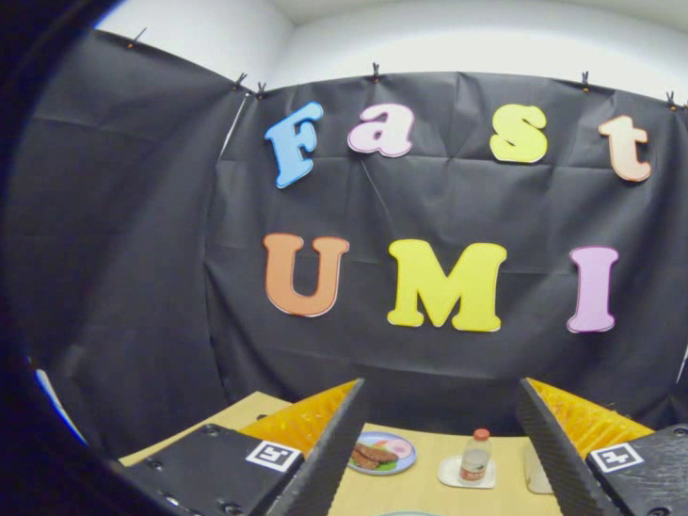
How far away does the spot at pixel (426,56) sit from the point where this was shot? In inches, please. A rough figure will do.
40 in.

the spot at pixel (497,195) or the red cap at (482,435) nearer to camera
The red cap at (482,435).

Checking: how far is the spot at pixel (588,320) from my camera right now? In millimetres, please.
650 mm.

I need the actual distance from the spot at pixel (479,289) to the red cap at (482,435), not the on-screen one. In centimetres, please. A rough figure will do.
49 cm.

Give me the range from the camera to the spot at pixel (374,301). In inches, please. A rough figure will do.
36 in.

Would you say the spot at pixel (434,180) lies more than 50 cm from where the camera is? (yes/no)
Yes.

